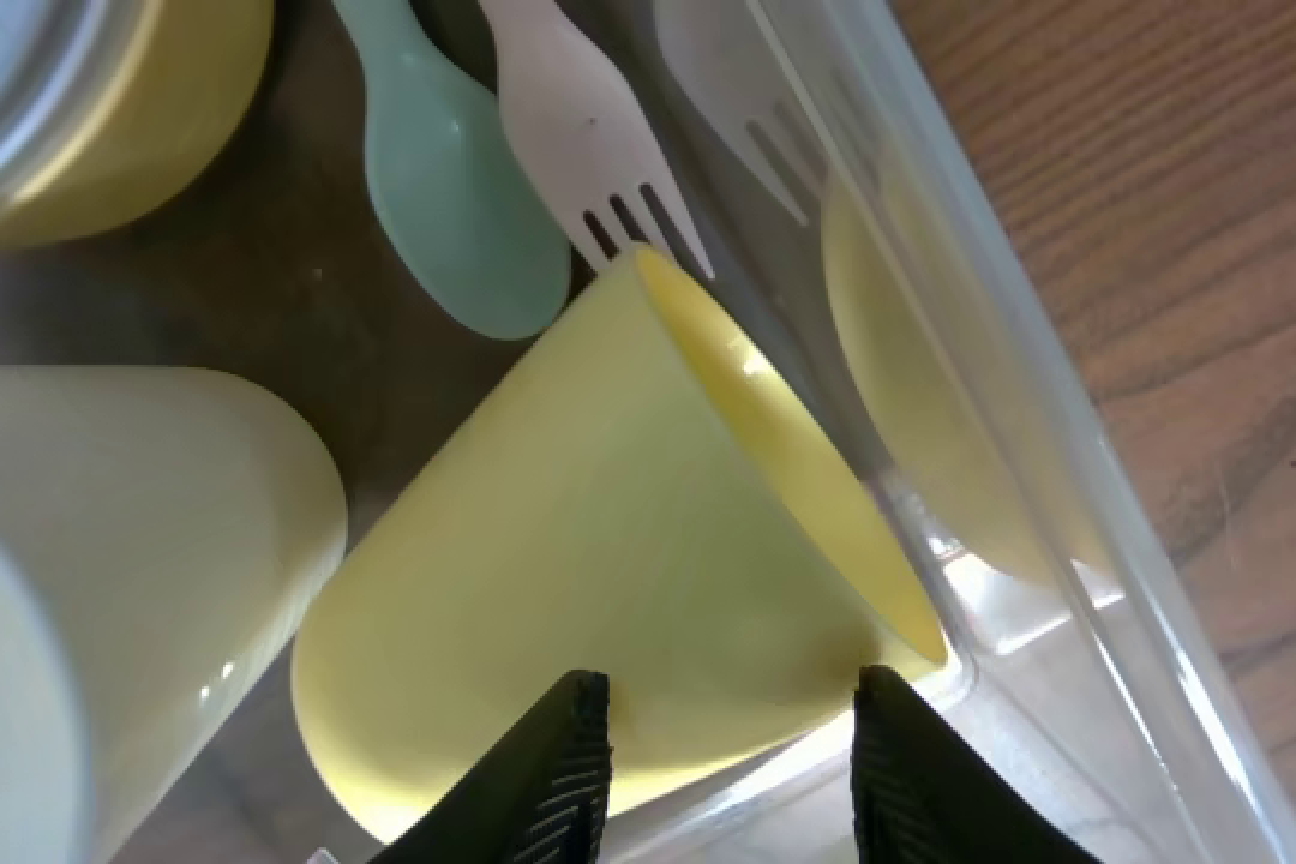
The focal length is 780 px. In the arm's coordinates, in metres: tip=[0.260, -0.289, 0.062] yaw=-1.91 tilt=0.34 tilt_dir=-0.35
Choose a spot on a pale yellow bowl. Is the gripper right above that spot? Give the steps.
Pale yellow bowl: pixel (634, 536)
Going straight down, the gripper lands at: (706, 554)
Gap right in the picture ≈ -0.008 m
Gap up in the picture ≈ 0.020 m
Picture right, in the arm's axes = (cos(yaw), sin(yaw)) = (cos(-1.91), sin(-1.91)) = (-0.333, -0.943)
Picture up, in the arm's axes = (-sin(yaw), cos(yaw)) = (0.943, -0.333)
Move = gap right × picture right + gap up × picture up = -0.008 × (-0.333, -0.943) + 0.020 × (0.943, -0.333) = (0.022, 0.001) m
New position = tip + move = (0.260, -0.289) + (0.022, 0.001) = (0.282, -0.288) m
Length of the move = √(0.022² + 0.001²) = 0.022 m
Lined up (within 0.02 m)? 0.022 ≥ 0.02, so no
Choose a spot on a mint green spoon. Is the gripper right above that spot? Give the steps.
Mint green spoon: pixel (474, 231)
Going straight down, the gripper lands at: (706, 554)
Gap right in the picture ≈ -0.044 m
Gap up in the picture ≈ 0.065 m
Picture right, in the arm's axes = (cos(yaw), sin(yaw)) = (cos(-1.91), sin(-1.91)) = (-0.333, -0.943)
Picture up, in the arm's axes = (-sin(yaw), cos(yaw)) = (0.943, -0.333)
Move = gap right × picture right + gap up × picture up = -0.044 × (-0.333, -0.943) + 0.065 × (0.943, -0.333) = (0.076, 0.020) m
New position = tip + move = (0.260, -0.289) + (0.076, 0.020) = (0.336, -0.269) m
Length of the move = √(0.076² + 0.020²) = 0.079 m
Lined up (within 0.02 m)? 0.079 ≥ 0.02, so no
